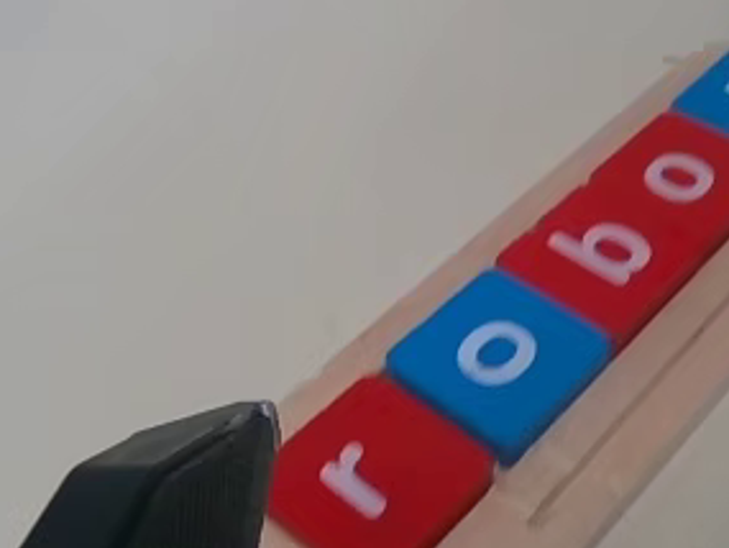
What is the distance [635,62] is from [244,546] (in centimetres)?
21.2

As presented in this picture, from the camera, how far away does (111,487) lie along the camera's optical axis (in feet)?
0.254

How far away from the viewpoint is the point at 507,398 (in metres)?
0.181

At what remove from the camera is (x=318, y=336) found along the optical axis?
0.222 metres

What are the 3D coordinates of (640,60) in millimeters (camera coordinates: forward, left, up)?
(273, -75, 58)

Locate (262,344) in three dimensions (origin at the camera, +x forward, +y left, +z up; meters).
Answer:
(0.222, 0.021, -0.015)

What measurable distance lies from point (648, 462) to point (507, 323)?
3.8 cm

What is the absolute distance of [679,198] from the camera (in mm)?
208

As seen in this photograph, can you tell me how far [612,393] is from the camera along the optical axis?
182 millimetres

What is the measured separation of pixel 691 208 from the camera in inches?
8.10

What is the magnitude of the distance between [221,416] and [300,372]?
11.7cm

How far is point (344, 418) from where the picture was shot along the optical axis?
18.8 cm

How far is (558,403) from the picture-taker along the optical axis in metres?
0.179

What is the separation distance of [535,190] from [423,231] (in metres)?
0.028

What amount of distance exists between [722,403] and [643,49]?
0.122m

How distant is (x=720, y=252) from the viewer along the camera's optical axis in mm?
205

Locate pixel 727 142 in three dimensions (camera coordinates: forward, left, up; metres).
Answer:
(0.219, -0.081, 0.030)

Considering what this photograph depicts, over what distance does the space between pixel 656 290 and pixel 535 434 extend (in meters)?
0.039
